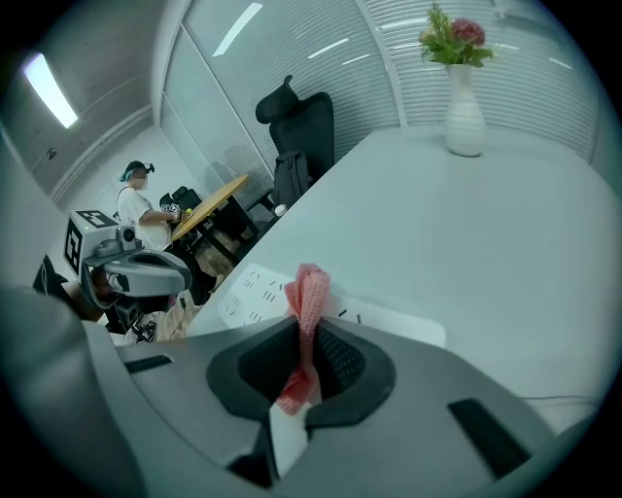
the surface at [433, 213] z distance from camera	6.4 inches
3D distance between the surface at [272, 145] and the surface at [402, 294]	51.7 inches
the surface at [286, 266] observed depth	8.4 inches
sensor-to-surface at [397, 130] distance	19.3 inches
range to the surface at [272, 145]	41.0 inches
